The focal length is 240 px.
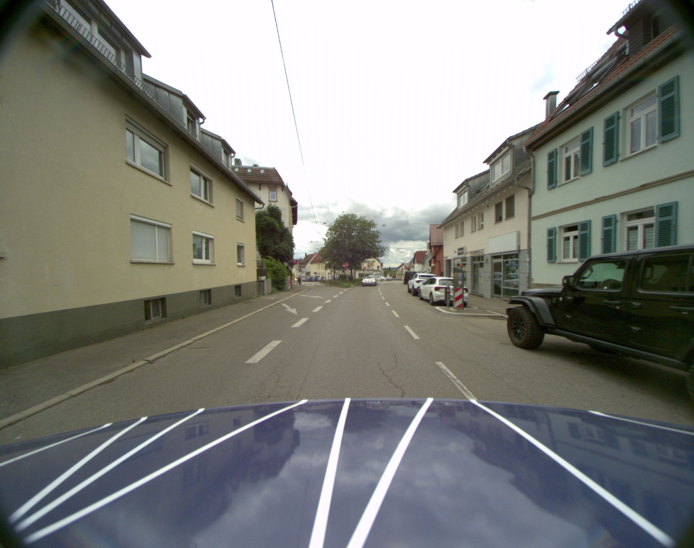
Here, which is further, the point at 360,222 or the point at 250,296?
the point at 360,222

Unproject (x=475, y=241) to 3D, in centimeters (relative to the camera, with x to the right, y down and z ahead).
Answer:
(888, -249, 1709)

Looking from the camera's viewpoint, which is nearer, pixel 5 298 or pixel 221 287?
pixel 5 298

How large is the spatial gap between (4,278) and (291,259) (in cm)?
2380

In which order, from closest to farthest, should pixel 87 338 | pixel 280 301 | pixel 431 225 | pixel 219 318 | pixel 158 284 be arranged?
pixel 87 338, pixel 158 284, pixel 219 318, pixel 280 301, pixel 431 225

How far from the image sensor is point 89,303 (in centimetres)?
592

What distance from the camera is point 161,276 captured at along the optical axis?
8286 mm

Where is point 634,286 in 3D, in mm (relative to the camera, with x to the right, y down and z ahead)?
(3642, 122, 3098)

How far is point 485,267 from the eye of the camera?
50.9 ft

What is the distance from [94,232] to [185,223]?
3.81m

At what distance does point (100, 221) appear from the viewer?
622 centimetres

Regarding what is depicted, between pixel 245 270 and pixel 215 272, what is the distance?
12.5 ft

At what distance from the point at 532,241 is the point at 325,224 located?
101 feet

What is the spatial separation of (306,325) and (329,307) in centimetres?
397

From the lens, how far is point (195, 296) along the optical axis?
1027cm

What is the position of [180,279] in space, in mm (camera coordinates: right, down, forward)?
(-6419, 100, 9299)

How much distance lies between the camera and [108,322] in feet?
20.8

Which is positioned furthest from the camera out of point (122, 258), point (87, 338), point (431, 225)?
point (431, 225)

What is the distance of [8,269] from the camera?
4470mm

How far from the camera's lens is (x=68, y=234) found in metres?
5.45

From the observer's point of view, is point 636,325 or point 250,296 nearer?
point 636,325

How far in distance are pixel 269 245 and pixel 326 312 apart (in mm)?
16467

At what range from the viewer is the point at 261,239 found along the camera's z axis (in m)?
25.4
